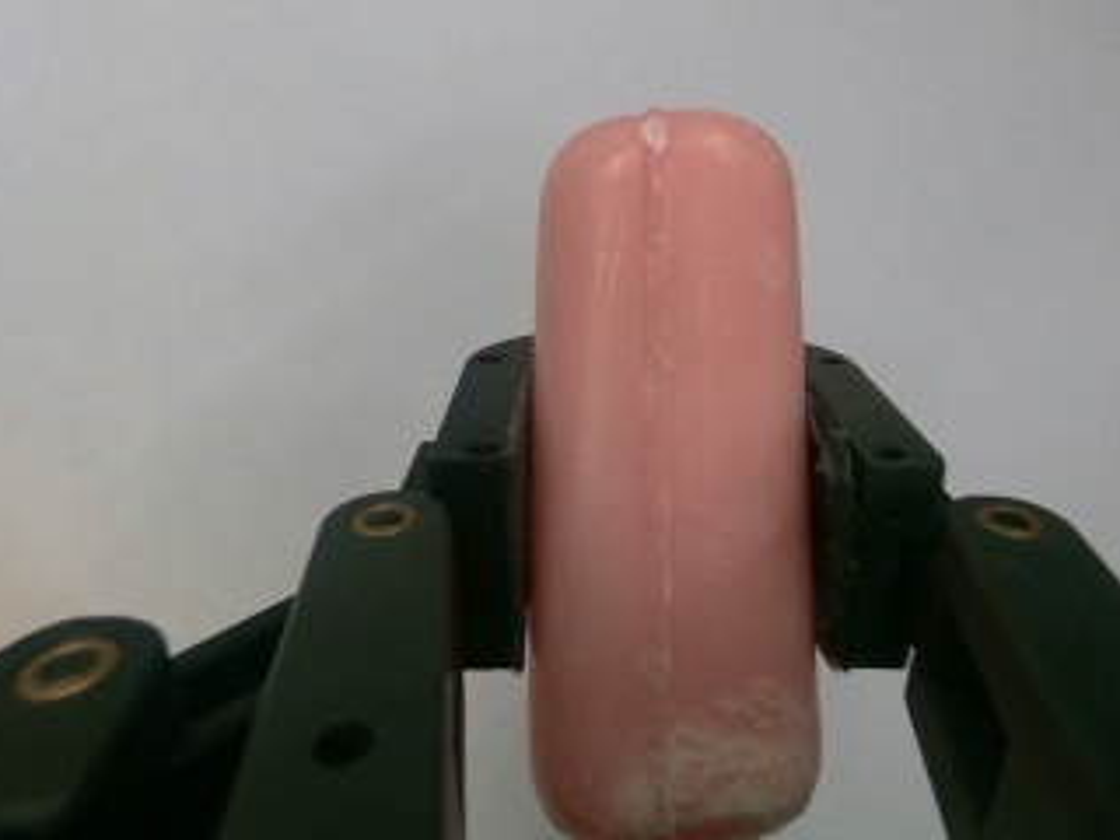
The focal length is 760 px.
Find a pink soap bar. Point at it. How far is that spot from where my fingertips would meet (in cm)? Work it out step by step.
Where the fingertips would meet: at (639, 387), depth ≈ 10.8 cm
Pink soap bar: at (670, 666), depth ≈ 7.9 cm
Forward = object depth - fingertip depth = 7.9 - 10.8 = -2.9 cm
Right of the fingertips ≈ 0.2 cm
Down from the fingertips ≈ 3.0 cm
Straight-line distance = √(forward² + right² + down²) = √((-2.9)² + 0.2² + 3.0²) = 4.2 cm
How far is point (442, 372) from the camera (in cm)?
21.4
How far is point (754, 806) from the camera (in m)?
0.076
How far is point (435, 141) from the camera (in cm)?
24.1
